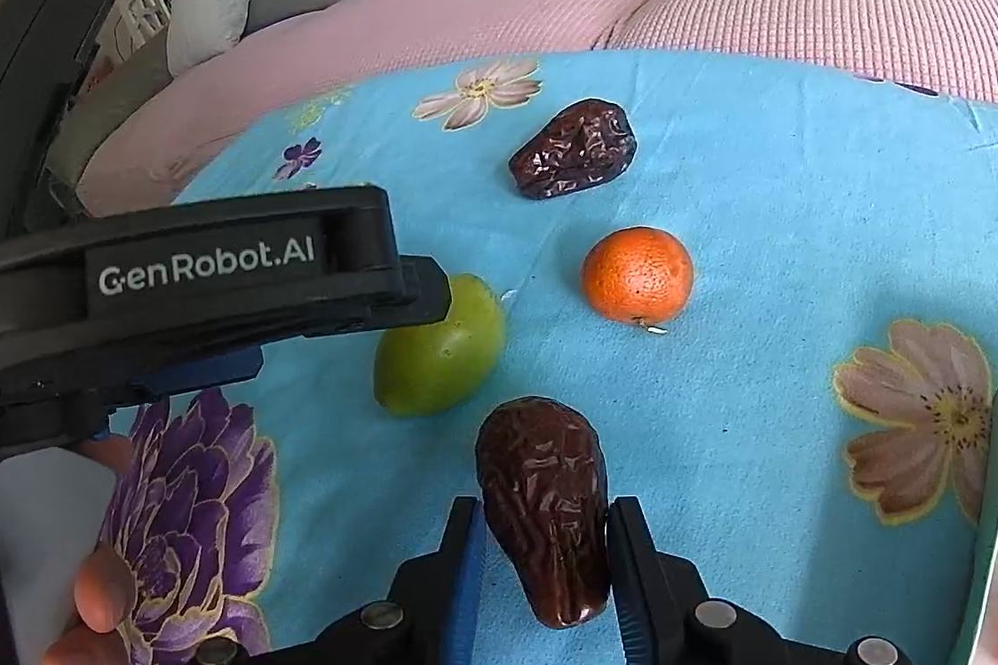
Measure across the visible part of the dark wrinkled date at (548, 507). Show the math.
True span ≈ 5.3 cm
Edges: (527, 398), (571, 626)
Span in pixels = √((571 - 527)² + (626 - 398)²) = 232 px
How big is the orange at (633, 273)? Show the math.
True span ≈ 3.4 cm
Edges: (583, 262), (691, 287)
Span in pixels = √((691 - 583)² + (287 - 262)²) = 111 px
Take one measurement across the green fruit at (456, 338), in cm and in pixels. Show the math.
True span ≈ 5.2 cm
Edges: (380, 404), (499, 302)
Span in pixels = √((499 - 380)² + (404 - 302)²) = 157 px
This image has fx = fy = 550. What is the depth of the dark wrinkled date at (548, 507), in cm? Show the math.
Depth = focal length · true span / span in pixels = 550 · 5.3 / 232 = 12.6 cm
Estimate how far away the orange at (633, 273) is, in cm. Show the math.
Depth = focal length · true span / span in pixels = 550 · 3.4 / 111 = 16.8 cm
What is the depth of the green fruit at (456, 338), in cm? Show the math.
Depth = focal length · true span / span in pixels = 550 · 5.2 / 157 = 18.2 cm
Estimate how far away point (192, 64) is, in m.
1.046
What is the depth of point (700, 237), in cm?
19.4
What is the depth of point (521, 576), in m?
0.116
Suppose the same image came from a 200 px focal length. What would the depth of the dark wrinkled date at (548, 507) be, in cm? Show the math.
Depth = focal length · true span / span in pixels = 200 · 5.3 / 232 = 4.6 cm
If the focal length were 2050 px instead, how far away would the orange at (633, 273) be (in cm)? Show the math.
Depth = focal length · true span / span in pixels = 2050 · 3.4 / 111 = 62.8 cm
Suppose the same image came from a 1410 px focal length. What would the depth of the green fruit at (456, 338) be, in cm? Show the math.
Depth = focal length · true span / span in pixels = 1410 · 5.2 / 157 = 46.7 cm
